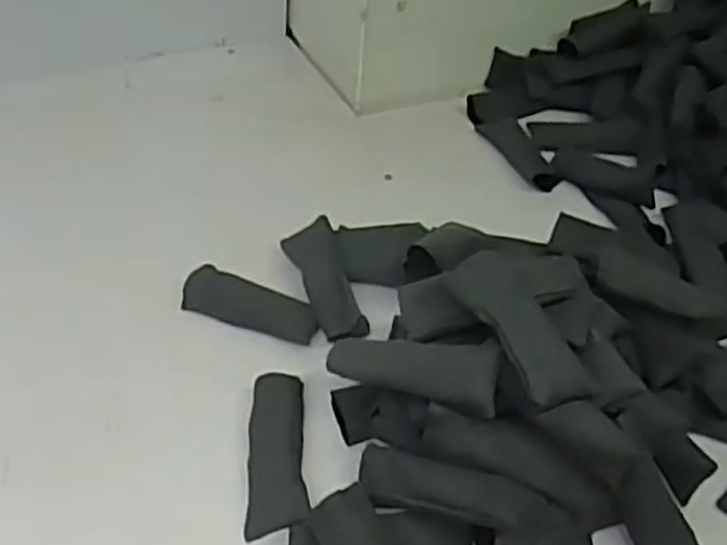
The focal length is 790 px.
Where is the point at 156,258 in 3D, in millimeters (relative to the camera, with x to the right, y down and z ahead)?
(-163, -11, 628)

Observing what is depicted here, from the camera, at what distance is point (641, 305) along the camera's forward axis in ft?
1.72

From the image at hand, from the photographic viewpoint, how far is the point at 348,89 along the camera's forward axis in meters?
0.80

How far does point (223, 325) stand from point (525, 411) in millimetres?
233

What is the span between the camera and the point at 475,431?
0.45 meters

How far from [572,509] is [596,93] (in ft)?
1.64

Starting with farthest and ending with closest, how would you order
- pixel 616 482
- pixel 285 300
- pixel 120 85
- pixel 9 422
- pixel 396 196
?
pixel 120 85 > pixel 396 196 > pixel 285 300 > pixel 9 422 > pixel 616 482

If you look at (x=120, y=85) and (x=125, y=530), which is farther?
(x=120, y=85)

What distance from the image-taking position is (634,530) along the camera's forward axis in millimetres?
457

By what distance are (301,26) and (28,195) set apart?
1.178 ft

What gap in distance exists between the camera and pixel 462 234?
0.62 metres

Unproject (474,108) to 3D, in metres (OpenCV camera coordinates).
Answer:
(0.112, -0.165, 0.794)

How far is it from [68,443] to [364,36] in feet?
1.47

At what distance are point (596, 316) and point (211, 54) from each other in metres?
0.52

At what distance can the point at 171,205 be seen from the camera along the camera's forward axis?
0.67 m

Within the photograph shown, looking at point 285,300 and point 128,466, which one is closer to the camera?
point 128,466

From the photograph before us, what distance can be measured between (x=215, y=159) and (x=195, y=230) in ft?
0.28

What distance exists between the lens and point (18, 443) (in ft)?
1.62

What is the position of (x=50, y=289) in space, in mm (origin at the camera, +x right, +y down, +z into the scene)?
(-233, 13, 595)

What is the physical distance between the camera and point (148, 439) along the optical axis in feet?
1.63

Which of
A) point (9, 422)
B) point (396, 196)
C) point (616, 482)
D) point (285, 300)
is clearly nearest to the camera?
point (616, 482)

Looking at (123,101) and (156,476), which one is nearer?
(156,476)

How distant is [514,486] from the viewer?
446 millimetres
